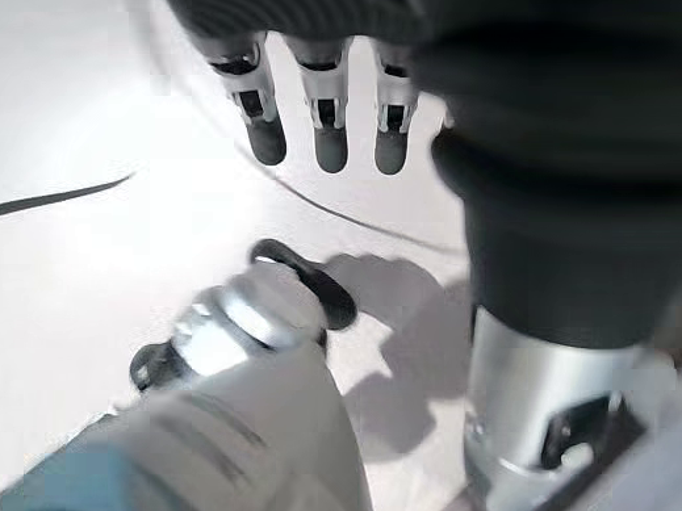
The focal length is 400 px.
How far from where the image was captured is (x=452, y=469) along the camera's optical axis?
2.105 ft

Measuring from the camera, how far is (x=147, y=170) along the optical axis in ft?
1.947

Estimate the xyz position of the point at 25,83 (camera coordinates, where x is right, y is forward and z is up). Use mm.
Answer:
(-437, 583, 238)

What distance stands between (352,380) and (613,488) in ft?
1.221

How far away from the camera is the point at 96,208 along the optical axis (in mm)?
595

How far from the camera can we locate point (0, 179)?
23.18 inches

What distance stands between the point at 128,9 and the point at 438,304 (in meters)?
0.604

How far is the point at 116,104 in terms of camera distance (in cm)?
58.8

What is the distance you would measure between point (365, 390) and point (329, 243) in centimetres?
24.6

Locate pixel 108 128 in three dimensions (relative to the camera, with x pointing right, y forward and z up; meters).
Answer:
(-0.328, 0.589, 0.181)

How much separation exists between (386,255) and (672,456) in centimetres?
43.5

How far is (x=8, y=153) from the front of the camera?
23.09 inches

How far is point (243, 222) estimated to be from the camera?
59.9 centimetres

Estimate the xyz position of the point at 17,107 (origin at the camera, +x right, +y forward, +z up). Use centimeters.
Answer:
(-44.9, 58.4, 20.6)

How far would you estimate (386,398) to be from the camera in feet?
2.086

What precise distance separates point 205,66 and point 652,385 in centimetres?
78.6

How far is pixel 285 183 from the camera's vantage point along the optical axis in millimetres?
597

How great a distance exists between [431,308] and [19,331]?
24.27 inches
